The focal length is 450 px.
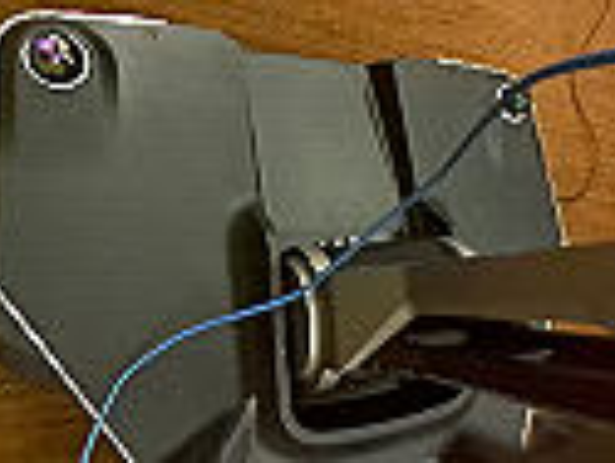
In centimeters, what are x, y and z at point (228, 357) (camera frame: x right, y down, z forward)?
(-6.9, 11.0, 39.2)

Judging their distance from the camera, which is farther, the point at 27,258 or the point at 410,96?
the point at 410,96

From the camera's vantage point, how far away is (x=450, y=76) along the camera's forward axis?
1.897ft

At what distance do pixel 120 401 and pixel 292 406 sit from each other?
0.14m

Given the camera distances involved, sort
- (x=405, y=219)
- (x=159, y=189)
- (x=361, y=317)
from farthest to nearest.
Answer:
1. (x=405, y=219)
2. (x=159, y=189)
3. (x=361, y=317)

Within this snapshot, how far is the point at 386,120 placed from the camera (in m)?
0.55

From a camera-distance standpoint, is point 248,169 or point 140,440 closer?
point 140,440

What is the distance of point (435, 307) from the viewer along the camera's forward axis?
27.2 cm

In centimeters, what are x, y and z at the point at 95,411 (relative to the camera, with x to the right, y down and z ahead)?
(-16.5, 14.1, 35.3)

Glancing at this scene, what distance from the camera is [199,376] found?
15.05 inches

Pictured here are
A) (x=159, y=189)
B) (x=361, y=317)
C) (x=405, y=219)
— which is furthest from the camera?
(x=405, y=219)

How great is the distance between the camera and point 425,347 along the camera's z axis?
312 millimetres

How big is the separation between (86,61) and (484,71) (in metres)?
0.49

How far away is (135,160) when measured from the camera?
1.343 ft

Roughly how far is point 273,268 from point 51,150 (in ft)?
0.70

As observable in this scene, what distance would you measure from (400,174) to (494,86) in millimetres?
205

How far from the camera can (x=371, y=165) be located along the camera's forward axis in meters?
0.54

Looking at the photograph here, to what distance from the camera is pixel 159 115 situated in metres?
0.43

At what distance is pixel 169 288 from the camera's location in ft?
1.29

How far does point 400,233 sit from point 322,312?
217 mm

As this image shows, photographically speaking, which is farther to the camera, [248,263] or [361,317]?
[248,263]

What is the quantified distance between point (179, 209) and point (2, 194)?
13.7 centimetres

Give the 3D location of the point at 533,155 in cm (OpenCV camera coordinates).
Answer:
(31.5, -10.6, 61.3)
